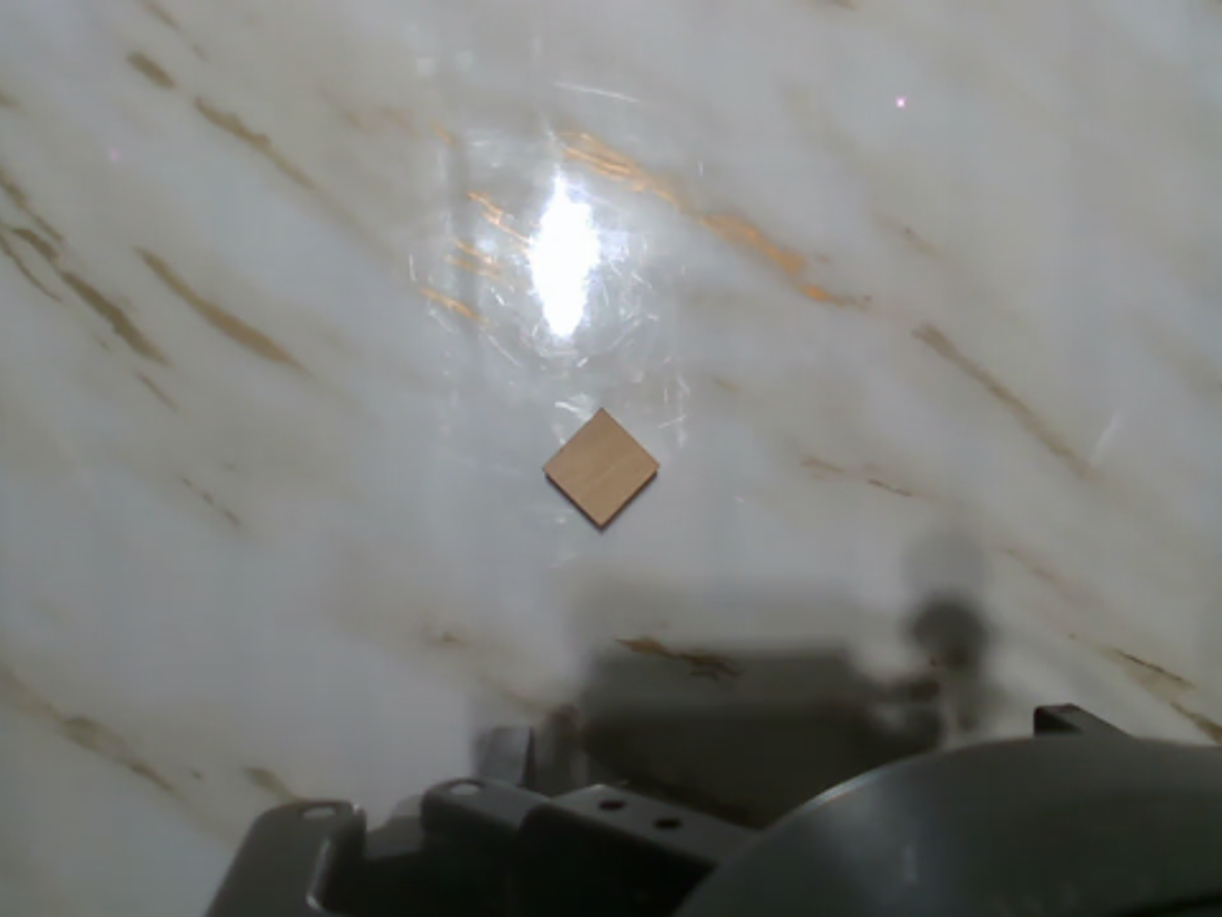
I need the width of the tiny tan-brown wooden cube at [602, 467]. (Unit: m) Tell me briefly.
Probably around 0.032 meters.
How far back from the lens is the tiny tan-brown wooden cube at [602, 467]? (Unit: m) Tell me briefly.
Approximately 0.421 meters.
